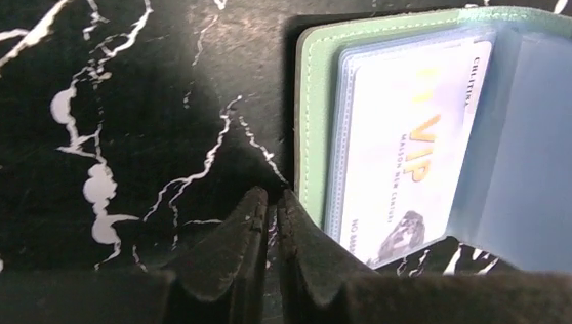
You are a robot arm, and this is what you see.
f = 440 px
Q: I'd like the distance from the camera to pixel (408,82).
A: 144 mm
Q: which is nearer, pixel (13,19) or pixel (3,255)
A: Pixel (13,19)
Q: How far away does pixel (253,7) sit from the point where this was shot?
A: 116 mm
Q: Between pixel (196,240) and pixel (443,277), which is further from where the shot was taken?
A: Pixel (196,240)
Q: What's the depth of pixel (377,170) in this frame?
A: 158 mm
